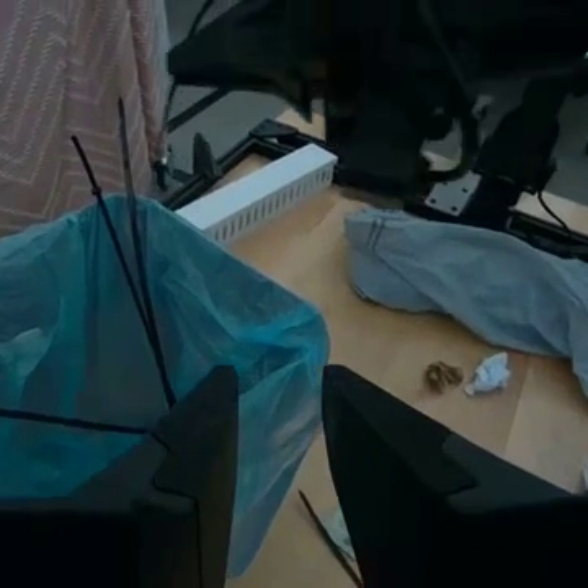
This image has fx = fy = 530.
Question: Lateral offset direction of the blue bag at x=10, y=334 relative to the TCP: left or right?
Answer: left

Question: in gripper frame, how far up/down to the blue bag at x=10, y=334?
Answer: 80 mm down

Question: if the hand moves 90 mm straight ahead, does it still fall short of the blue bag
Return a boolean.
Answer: True

